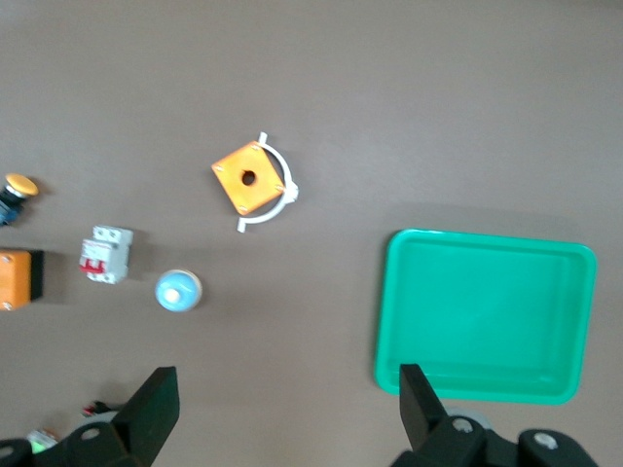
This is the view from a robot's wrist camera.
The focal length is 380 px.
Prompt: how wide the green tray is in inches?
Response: Around 12.9 inches

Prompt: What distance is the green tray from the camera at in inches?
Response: Around 23.9 inches

